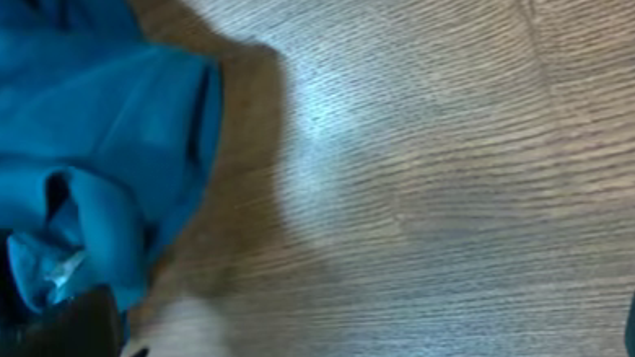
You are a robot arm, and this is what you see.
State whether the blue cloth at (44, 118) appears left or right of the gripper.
Left.
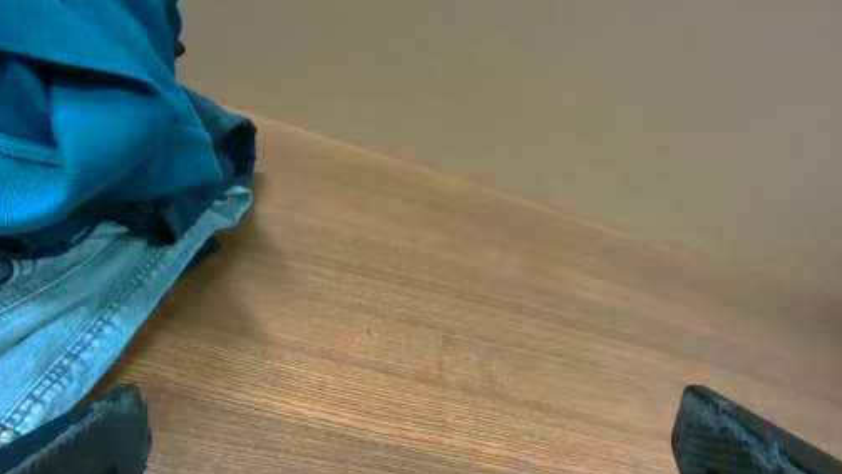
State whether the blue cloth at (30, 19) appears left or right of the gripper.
Left.
